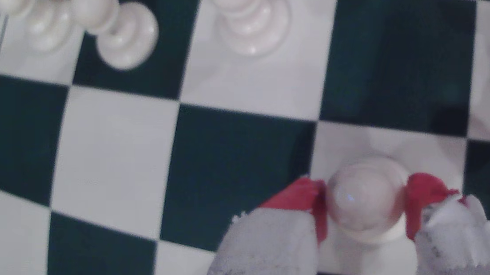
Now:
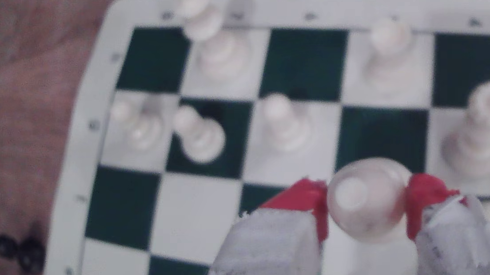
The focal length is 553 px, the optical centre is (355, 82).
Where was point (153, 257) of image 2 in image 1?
[54, 213]
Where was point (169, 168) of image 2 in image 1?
[78, 78]
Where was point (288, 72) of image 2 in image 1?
out of view
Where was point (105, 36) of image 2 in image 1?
out of view
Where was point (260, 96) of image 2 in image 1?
out of view
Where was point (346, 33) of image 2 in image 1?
out of view
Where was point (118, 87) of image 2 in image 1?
out of view
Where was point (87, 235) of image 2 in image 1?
out of view
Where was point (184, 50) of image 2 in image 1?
out of view
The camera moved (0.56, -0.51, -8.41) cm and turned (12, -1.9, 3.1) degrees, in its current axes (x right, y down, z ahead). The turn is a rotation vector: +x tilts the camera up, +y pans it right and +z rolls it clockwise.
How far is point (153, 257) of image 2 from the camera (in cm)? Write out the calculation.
Same point in image 1: (54, 213)
Lens distortion: too large to triangulate
Estimated depth ~ 20.7 cm
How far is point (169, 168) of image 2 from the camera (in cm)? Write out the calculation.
Same point in image 1: (78, 78)
Lens distortion: too large to triangulate
Estimated depth ~ 22.5 cm
